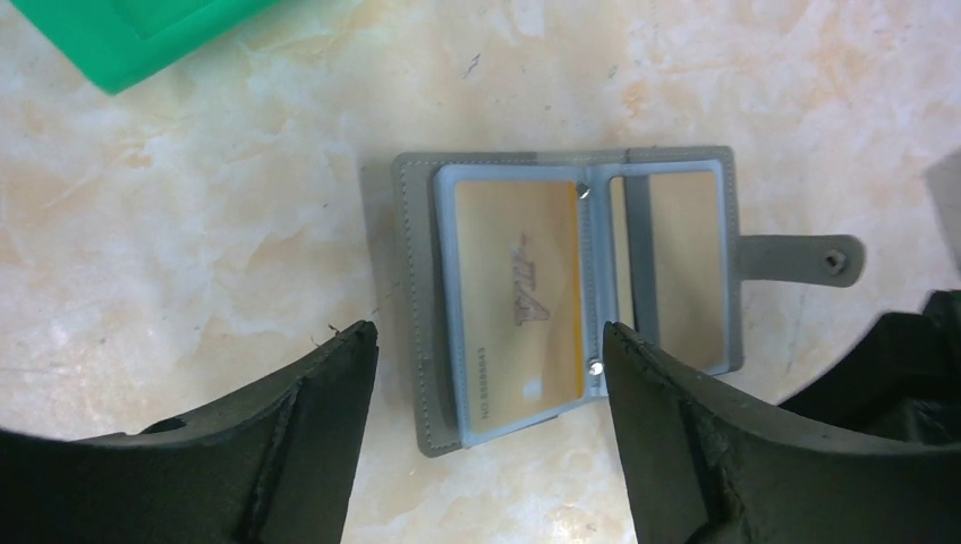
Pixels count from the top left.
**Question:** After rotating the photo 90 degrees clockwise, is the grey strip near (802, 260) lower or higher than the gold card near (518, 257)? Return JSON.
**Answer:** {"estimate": "lower"}

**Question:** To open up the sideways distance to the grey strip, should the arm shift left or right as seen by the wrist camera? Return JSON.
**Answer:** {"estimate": "left"}

